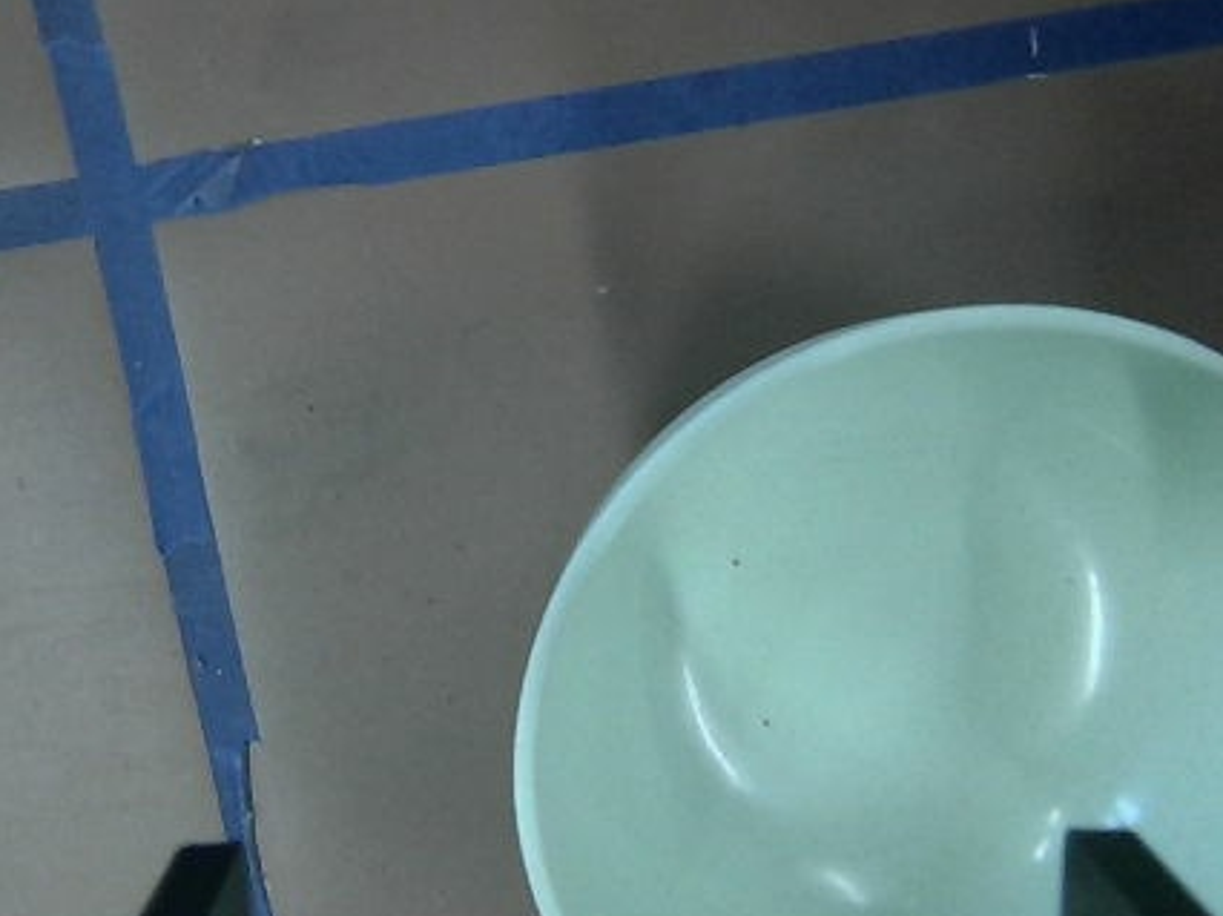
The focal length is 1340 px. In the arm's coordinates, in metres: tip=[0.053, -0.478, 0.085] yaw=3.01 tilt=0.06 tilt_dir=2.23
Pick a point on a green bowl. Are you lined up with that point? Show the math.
Green bowl: at (974, 584)
Going straight down, the gripper lands at: (604, 679)
Error right in the picture ≈ 0.069 m
Error up in the picture ≈ 0.007 m
Picture right, in the arm's axes = (cos(yaw), sin(yaw)) = (cos(3.01), sin(3.01)) = (-0.991, 0.131)
Picture up, in the arm's axes = (-sin(yaw), cos(yaw)) = (-0.131, -0.991)
Move = error right · picture right + error up · picture up = 0.069 · (-0.991, 0.131) + 0.007 · (-0.131, -0.991) = (-0.069, 0.002) m
Goal = tip + move = (0.053, -0.478) + (-0.069, 0.002) = (-0.016, -0.476) m
Length of the move = √((-0.069)² + 0.002²) = 0.069 m
Lined up (within 0.02 m)? 0.069 ≥ 0.02, so no
